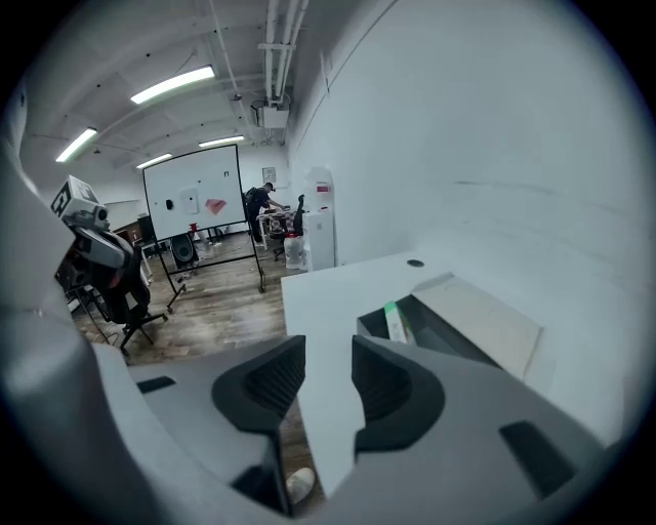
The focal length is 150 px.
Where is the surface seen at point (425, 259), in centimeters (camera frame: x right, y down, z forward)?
(38.3, -1.0, 54.5)

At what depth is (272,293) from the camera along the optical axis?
1689 mm

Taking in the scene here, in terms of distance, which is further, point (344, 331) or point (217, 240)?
point (217, 240)

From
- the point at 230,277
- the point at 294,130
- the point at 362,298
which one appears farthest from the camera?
the point at 294,130

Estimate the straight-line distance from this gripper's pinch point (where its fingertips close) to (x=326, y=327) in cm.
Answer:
20.2

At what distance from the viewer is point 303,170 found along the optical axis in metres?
2.417

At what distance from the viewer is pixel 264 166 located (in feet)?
13.118

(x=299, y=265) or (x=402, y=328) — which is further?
(x=299, y=265)

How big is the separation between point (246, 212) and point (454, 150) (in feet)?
5.903

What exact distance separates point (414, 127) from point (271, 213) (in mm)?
2878

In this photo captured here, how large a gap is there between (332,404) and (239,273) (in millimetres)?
2466

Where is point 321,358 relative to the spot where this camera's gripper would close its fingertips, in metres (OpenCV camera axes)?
(-0.003, 0.103, 0.122)

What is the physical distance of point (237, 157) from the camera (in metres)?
1.314

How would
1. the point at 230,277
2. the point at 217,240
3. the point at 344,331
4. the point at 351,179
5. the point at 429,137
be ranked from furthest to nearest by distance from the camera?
the point at 217,240 > the point at 230,277 > the point at 351,179 > the point at 429,137 > the point at 344,331

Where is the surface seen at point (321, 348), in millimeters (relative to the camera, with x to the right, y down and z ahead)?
(-11, 148, 248)

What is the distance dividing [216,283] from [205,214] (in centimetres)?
102.3

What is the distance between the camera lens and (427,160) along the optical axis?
477 millimetres

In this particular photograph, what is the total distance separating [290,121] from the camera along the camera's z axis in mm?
2677

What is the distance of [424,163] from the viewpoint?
495mm

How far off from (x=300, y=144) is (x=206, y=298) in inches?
111.85

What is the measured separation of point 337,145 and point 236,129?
352.4 cm

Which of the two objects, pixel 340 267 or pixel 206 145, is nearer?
pixel 340 267

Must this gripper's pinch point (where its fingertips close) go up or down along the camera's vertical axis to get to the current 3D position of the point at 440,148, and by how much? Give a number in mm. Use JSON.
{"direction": "up", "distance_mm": 467}

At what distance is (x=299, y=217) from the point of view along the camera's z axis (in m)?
2.595

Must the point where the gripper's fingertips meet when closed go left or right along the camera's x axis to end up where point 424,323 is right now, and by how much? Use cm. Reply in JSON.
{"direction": "right", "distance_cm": 19.2}

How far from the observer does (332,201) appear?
4.905 feet

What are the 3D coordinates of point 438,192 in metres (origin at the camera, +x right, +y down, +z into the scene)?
(0.412, -0.262, 0.477)
